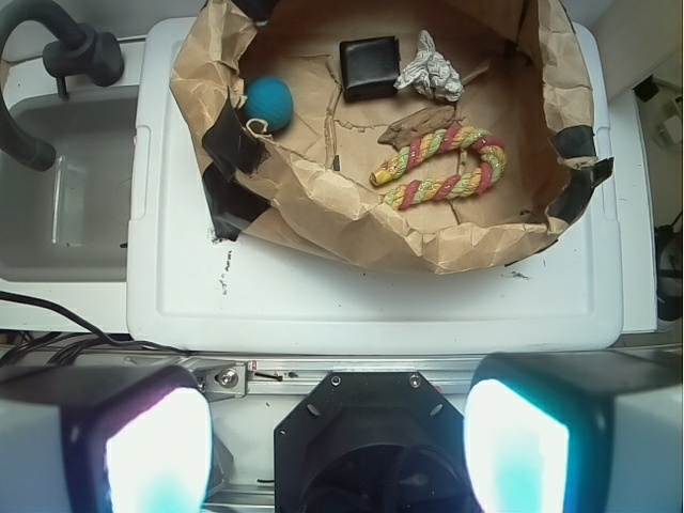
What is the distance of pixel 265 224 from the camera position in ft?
0.785

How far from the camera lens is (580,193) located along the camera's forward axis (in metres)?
0.174

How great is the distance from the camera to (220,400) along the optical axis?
0.278 metres

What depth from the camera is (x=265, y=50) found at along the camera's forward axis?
28.9cm

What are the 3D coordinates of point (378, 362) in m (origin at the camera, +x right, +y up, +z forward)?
(0.042, -0.080, 0.277)

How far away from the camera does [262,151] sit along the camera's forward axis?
176mm

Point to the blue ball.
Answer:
(266, 102)

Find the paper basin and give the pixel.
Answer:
[428,250]

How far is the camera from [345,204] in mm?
174

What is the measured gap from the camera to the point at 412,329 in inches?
10.90

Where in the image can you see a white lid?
(363, 300)

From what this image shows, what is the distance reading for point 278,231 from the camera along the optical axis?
23.7 cm
